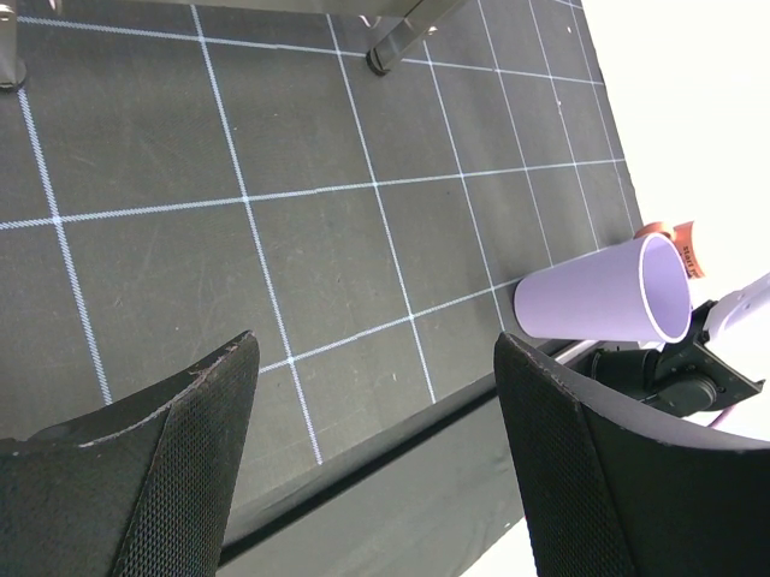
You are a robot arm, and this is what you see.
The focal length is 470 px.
Query: Tell me the sideways distance I'd have to cover to line up with the lavender plastic tumbler.
Result: Right 18.4 cm.
Query: How much approach distance remains between the fingertips and the lavender plastic tumbler?
Result: About 14.4 cm.
